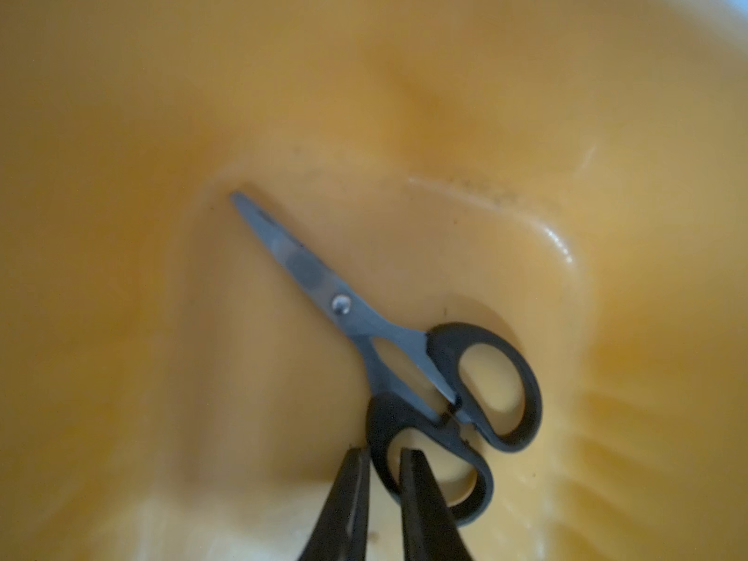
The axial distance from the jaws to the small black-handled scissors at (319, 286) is 2.4 cm.
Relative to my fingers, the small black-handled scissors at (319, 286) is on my left.
